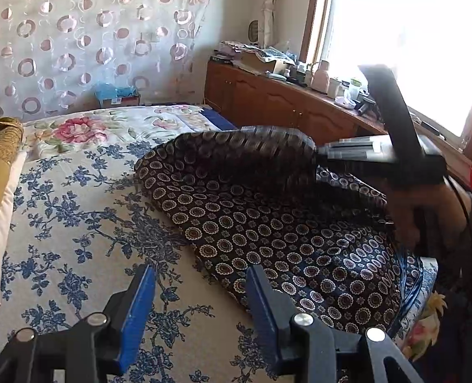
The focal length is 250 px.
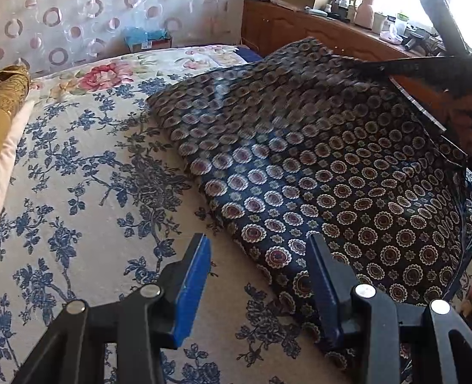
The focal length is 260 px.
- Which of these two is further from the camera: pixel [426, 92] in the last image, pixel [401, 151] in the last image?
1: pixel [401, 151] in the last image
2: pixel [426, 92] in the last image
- 2: pixel [426, 92] in the last image
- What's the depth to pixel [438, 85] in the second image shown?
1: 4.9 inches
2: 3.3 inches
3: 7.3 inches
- 3: 7.3 inches
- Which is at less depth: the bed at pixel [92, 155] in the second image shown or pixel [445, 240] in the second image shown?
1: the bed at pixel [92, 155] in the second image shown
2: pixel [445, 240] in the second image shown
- 2: pixel [445, 240] in the second image shown
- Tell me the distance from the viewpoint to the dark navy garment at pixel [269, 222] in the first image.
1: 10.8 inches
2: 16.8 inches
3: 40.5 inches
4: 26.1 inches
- 1: 10.8 inches
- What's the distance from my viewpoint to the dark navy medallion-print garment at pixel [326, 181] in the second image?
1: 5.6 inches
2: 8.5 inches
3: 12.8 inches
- 2: 8.5 inches
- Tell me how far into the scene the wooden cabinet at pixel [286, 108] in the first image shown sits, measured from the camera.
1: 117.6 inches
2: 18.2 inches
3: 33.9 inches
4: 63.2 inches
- 4: 63.2 inches
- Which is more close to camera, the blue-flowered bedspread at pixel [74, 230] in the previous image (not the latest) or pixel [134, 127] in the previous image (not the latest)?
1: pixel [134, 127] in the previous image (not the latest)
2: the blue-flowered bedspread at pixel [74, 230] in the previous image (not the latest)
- 2: the blue-flowered bedspread at pixel [74, 230] in the previous image (not the latest)
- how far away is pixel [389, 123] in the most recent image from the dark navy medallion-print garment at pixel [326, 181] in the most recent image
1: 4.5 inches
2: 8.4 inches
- 1: 4.5 inches
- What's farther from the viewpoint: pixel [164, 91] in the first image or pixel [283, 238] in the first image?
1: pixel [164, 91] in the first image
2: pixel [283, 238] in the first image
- 1: pixel [164, 91] in the first image
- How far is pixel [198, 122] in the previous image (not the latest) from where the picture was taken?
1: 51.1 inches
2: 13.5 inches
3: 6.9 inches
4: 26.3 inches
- 1: 51.1 inches
